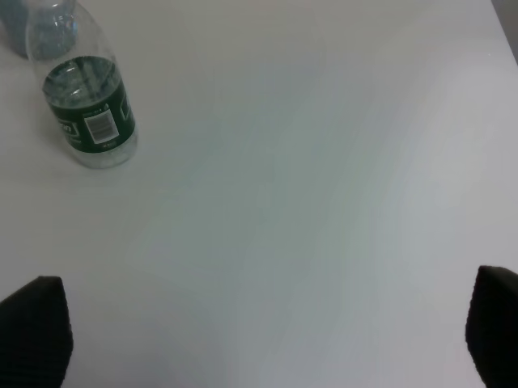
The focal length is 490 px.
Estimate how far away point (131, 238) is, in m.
0.368
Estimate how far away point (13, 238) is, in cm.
36.7
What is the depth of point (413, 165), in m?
0.410
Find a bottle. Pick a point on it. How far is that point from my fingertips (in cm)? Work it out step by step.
Where the fingertips would meet: pixel (276, 322), depth ≈ 12.0 cm
Bottle: pixel (85, 106), depth ≈ 34.4 cm
Ahead = object depth - fingertip depth = 34.4 - 12.0 = 22.4 cm
Right of the fingertips ≈ -12.5 cm
Down from the fingertips ≈ -9.4 cm
Straight-line distance = sqrt(ahead^2 + right^2 + down^2) = sqrt(22.4^2 + (-12.5)^2 + (-9.4)^2) = 27.3 cm
